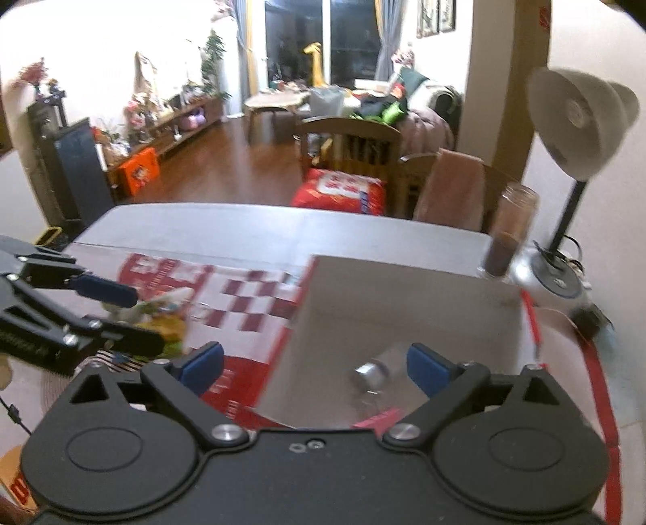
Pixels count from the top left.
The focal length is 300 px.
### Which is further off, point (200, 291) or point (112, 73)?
point (112, 73)

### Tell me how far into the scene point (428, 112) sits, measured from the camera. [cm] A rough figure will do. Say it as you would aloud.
one hundred fifty-five centimetres

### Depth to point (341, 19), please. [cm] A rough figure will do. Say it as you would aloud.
three hundred ten centimetres

